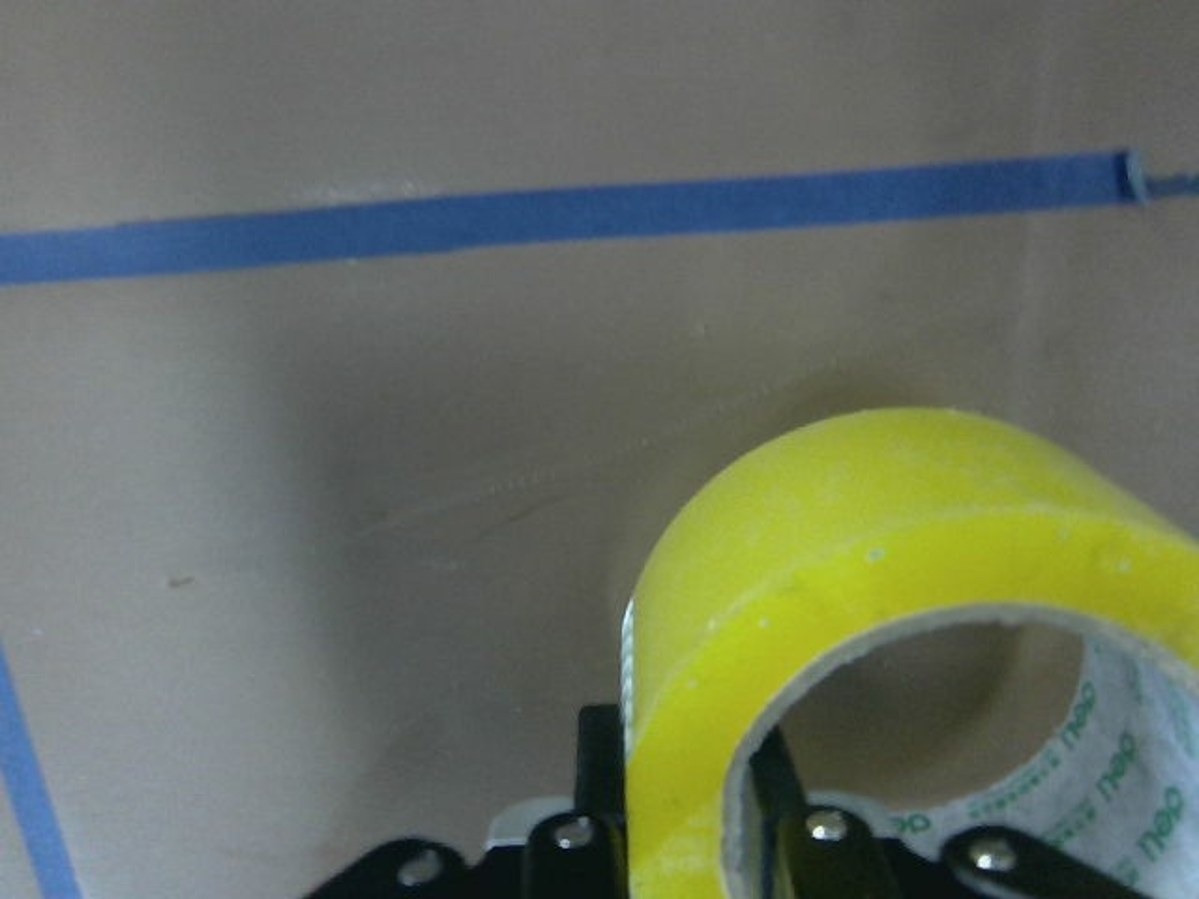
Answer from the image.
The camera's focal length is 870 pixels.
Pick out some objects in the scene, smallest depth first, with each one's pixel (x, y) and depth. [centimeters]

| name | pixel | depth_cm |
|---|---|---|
| blue tape strip | [1012, 186] | 16.9 |
| blue tape strip | [27, 791] | 21.6 |

